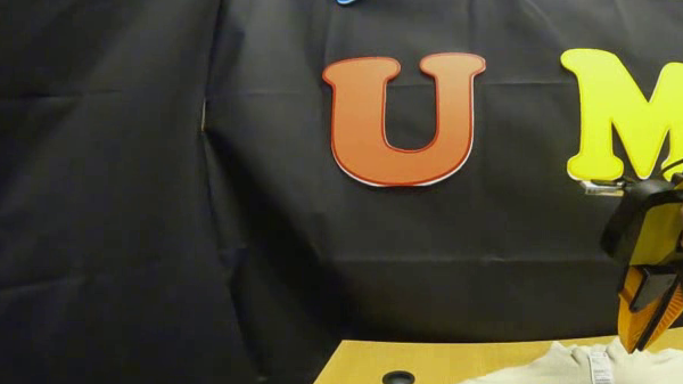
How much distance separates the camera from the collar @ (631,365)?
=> Close to 376 millimeters.
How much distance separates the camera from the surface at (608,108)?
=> Close to 514 millimeters.
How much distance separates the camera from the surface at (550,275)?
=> Close to 553 millimeters.
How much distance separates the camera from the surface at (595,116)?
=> Close to 523 millimeters.
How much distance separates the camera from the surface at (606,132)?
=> Close to 515 millimeters.
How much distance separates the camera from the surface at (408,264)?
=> Close to 636 millimeters.
